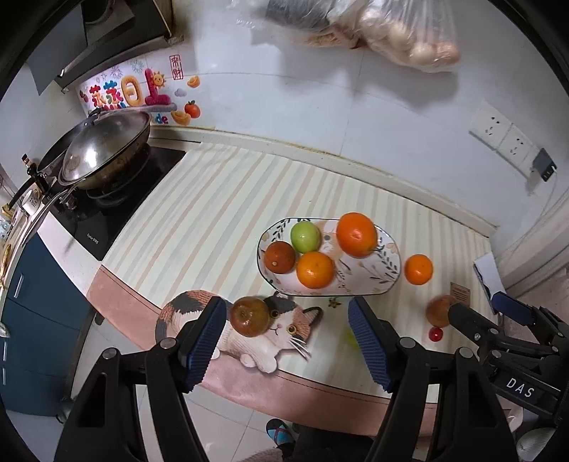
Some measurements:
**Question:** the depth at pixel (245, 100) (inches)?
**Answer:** 17.8 inches

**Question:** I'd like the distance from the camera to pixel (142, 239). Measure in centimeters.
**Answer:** 41.4 centimeters

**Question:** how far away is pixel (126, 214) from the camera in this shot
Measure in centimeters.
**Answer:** 44.5 centimeters

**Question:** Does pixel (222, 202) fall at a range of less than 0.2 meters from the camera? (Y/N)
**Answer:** N

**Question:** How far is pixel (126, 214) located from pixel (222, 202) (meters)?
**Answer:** 0.267 meters

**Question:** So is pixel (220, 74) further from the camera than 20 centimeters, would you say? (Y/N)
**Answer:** Y

